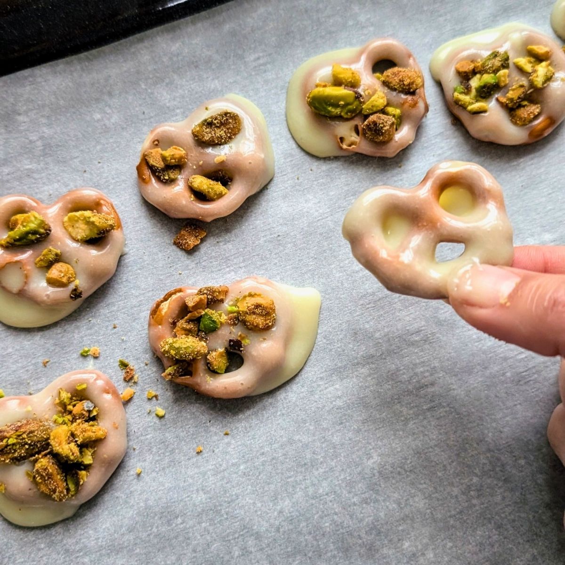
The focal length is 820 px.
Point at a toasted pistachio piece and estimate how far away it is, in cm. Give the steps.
Position in the image: (334, 101)
Endpoints: (306, 98), (361, 105)
Apparent size = √((361 − 306)² + (105 − 98)²) = 55 px
Real size ≈ 1.7 cm
Depth = focal length × real size ÷ apparent size = 820 × 1.7 ÷ 55 = 25.3 cm
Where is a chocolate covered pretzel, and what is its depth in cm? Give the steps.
Position in the image: (429, 223)
Endpoints: (351, 251), (504, 206)
Apparent size = √((504 − 351)² + (251 − 206)²) = 159 px
Real size ≈ 4.0 cm
Depth = focal length × real size ÷ apparent size = 820 × 4.0 ÷ 159 = 20.6 cm
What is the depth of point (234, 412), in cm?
25.2
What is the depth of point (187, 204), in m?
0.253
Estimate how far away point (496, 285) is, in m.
0.197
